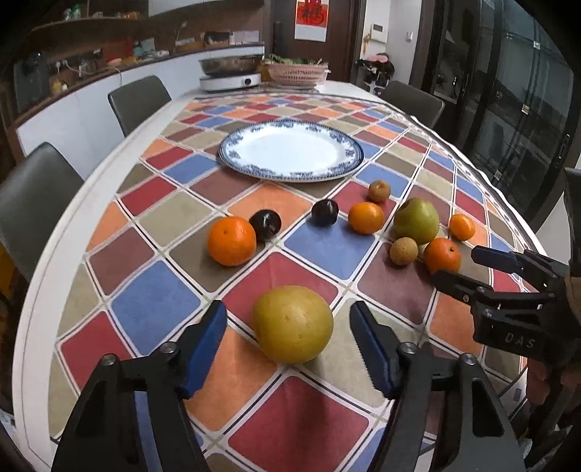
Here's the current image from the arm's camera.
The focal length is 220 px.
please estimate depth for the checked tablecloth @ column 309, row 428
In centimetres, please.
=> 10.5 centimetres or so.
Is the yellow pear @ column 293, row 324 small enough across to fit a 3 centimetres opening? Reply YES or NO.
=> NO
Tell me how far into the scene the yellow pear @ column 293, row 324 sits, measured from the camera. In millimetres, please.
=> I'd say 111 millimetres.
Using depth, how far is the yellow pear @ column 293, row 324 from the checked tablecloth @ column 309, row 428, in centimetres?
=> My estimate is 7.5 centimetres.
